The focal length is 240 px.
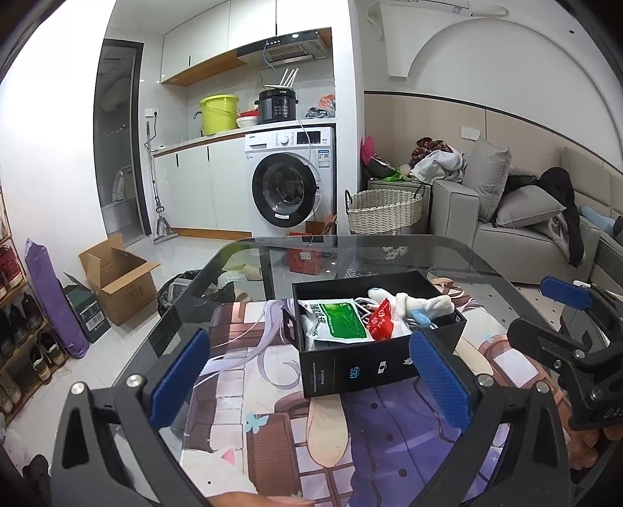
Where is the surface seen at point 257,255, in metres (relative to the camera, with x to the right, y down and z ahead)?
(-0.147, -0.012, 0.654)

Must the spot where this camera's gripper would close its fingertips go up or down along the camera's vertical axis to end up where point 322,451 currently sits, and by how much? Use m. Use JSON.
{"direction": "down", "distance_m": 0.135}

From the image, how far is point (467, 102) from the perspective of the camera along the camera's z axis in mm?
1294

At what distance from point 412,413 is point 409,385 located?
0.037 meters

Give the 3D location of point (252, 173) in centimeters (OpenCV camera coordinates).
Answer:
(-38.6, -57.2, 149.9)

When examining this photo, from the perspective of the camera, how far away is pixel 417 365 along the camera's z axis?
9.7cm

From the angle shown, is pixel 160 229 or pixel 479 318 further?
pixel 160 229

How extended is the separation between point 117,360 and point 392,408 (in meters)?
1.067

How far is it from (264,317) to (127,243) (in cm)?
228.9

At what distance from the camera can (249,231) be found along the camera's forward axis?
1.813m

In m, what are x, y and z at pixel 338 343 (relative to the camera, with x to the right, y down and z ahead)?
(0.026, 0.079, 0.217)

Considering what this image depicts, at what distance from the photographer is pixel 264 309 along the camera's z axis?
0.366 m

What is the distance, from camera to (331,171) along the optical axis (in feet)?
4.552

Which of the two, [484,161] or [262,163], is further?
[262,163]

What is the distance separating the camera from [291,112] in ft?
4.705

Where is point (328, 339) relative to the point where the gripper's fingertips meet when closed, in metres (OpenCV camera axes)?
(0.017, 0.041, 0.087)

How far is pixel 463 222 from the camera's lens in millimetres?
1055

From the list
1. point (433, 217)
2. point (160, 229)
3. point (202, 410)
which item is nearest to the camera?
point (202, 410)

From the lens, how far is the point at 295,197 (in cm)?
150.5

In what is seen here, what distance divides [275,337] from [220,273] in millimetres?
296

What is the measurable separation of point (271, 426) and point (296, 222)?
53.29 inches

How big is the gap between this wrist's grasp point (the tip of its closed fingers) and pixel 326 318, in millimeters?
118

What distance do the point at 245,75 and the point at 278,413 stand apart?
99.41 inches

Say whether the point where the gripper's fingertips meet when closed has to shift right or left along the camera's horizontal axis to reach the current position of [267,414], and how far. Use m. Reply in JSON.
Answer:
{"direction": "left", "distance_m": 0.042}

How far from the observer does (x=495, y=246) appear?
1028mm

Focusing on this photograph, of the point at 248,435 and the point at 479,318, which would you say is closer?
the point at 248,435

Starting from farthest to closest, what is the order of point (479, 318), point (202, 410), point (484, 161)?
point (484, 161) > point (479, 318) > point (202, 410)
